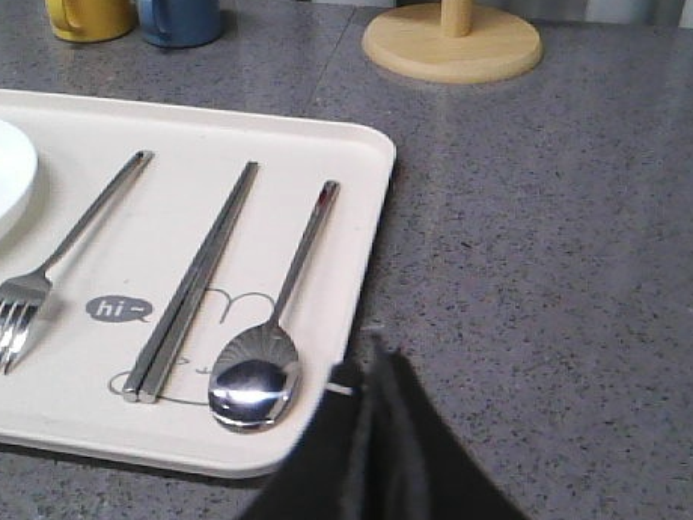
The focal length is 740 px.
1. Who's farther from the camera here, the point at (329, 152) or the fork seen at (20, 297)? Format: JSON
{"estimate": "point at (329, 152)"}
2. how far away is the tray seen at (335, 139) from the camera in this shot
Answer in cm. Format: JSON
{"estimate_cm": 48.0}
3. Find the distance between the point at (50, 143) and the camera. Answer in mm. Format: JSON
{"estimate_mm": 478}
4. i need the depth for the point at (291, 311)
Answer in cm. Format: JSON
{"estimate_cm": 35.9}
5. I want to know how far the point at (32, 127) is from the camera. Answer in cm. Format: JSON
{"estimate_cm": 49.3}
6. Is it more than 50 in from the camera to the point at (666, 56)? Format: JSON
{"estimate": false}
